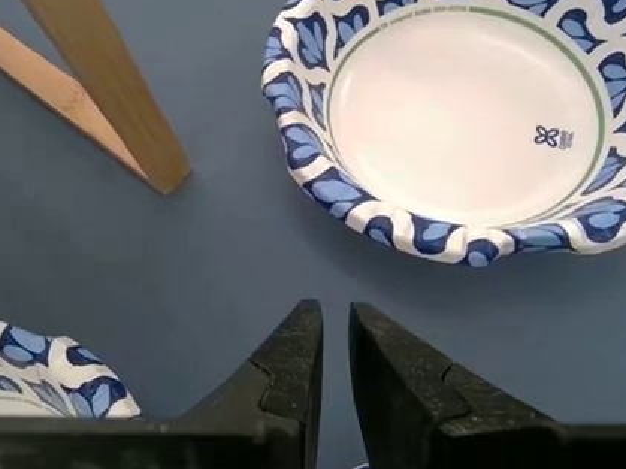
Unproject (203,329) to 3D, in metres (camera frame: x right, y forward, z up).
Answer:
(-0.049, 0.212, -0.042)

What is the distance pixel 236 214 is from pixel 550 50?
179 millimetres

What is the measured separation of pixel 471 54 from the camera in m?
0.256

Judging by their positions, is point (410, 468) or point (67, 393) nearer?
point (410, 468)

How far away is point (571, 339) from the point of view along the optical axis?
0.666 ft

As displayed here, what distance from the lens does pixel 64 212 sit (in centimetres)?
24.0

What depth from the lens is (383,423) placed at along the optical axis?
7.9 cm

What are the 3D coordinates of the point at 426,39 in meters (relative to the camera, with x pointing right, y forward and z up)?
(0.060, 0.258, 0.104)

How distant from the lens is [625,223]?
0.170 meters

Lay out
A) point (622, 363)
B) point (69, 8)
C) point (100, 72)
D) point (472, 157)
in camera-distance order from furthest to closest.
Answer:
point (472, 157), point (622, 363), point (100, 72), point (69, 8)

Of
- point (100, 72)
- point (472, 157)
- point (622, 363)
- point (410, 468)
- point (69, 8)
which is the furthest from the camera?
point (472, 157)

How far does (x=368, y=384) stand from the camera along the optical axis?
8.7 centimetres

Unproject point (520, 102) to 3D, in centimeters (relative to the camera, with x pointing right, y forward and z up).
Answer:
(10.4, 24.5, 6.6)

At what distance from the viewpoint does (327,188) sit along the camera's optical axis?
18.7 cm

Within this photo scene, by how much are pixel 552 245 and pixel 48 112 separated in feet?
0.866

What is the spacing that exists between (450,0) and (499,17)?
0.089 ft

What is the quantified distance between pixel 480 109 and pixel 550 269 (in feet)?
0.282

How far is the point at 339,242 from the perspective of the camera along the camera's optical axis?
0.740ft

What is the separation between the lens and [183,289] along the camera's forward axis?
22.0 centimetres

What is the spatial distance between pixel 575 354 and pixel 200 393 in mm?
156

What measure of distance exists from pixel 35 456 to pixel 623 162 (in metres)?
0.232

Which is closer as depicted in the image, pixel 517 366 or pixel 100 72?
pixel 100 72

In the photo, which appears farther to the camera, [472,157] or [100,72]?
[472,157]
